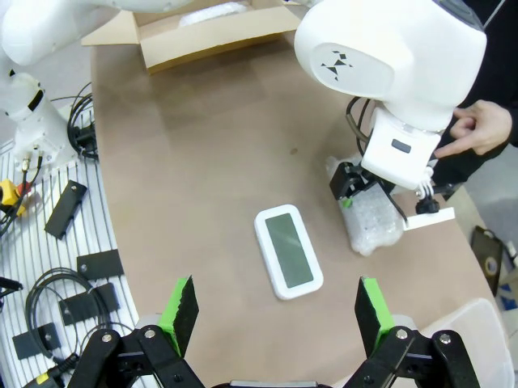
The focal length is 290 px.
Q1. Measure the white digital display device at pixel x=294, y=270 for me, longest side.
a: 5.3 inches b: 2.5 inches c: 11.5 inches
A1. a

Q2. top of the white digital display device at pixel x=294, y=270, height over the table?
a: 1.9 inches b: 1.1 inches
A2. a

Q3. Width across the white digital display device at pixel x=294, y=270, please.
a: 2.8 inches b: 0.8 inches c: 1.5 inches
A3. a

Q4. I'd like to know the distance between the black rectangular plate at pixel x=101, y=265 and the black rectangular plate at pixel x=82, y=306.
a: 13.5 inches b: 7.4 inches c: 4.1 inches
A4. c

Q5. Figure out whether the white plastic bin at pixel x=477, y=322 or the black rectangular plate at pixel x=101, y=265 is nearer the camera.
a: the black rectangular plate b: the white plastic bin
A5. b

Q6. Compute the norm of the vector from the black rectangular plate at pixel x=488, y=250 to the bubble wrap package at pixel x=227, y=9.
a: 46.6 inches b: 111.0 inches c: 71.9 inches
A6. c

